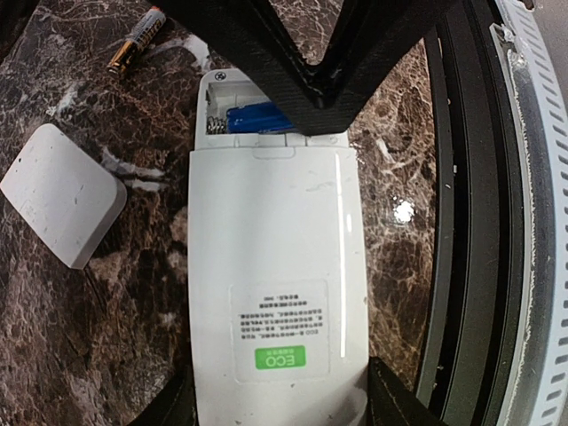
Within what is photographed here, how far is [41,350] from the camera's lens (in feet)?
0.294

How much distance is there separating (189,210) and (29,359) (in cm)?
9.9

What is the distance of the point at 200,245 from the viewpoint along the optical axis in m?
0.089

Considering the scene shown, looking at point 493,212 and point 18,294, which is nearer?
point 18,294

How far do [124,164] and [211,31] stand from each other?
2.99 inches

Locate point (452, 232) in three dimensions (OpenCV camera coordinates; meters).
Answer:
(0.075, 0.008, 0.115)

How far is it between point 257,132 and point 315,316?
60mm

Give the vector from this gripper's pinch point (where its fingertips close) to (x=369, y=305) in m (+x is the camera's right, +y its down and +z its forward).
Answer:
(0.032, -0.020, 0.014)

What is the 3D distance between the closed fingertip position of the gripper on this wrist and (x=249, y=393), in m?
0.016

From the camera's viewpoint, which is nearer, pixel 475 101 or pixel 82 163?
pixel 82 163

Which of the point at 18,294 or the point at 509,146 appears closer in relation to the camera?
the point at 18,294

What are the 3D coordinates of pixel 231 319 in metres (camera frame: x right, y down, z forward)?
(-0.013, 0.031, 0.084)

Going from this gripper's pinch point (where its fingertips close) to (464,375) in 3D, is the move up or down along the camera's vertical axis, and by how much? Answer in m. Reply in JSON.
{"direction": "down", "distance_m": 0.017}

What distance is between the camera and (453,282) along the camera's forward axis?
0.111 m

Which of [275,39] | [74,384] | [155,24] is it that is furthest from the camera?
[155,24]

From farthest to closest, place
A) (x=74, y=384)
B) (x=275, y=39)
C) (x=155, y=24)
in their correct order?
(x=155, y=24)
(x=74, y=384)
(x=275, y=39)

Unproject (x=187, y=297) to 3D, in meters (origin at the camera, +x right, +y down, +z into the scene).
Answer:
(-0.031, 0.029, 0.101)

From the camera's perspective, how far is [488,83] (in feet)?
0.439

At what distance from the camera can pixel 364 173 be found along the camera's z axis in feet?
0.379

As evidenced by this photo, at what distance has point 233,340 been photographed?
8.3cm

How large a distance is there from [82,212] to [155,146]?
1.47 inches

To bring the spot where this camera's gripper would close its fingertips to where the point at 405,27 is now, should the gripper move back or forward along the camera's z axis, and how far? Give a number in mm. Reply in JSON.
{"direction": "back", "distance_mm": 43}

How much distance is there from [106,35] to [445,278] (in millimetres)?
193

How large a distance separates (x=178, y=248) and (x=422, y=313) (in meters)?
0.097

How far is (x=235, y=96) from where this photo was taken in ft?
0.347

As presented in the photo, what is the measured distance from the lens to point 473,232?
116 millimetres

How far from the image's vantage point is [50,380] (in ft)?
0.288
